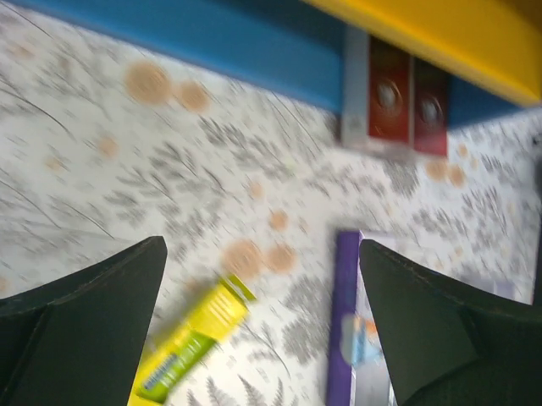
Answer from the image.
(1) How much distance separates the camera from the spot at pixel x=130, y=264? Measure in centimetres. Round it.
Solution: The camera is 11 centimetres from the spot at pixel x=130, y=264.
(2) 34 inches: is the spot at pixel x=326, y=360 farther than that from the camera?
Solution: No
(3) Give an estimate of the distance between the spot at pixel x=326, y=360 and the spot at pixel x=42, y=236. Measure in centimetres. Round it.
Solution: Looks like 29 centimetres.
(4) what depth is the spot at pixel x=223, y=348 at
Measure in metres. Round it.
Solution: Somewhere near 0.31 metres.
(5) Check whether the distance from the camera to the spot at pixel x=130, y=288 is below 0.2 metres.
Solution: Yes
